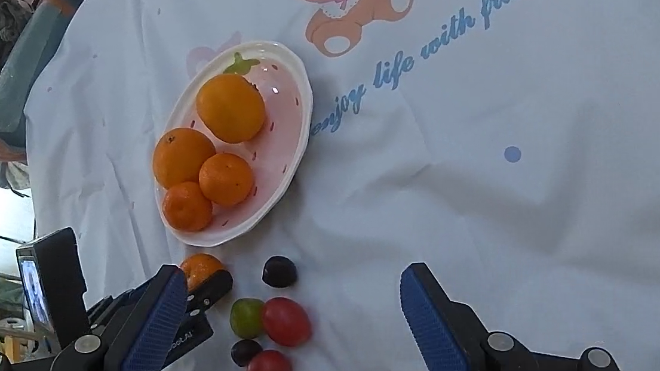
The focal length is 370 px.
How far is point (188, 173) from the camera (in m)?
0.32
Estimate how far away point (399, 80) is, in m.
0.25
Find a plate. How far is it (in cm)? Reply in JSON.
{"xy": [279, 75], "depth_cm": 32.5}
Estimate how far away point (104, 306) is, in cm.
26.8
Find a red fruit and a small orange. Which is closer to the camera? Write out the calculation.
Red fruit: pixel (286, 323), depth ≈ 23.4 cm
Small orange: pixel (180, 153), depth ≈ 32.3 cm
Compare the depths: 23.4 < 32.3
Closer: red fruit
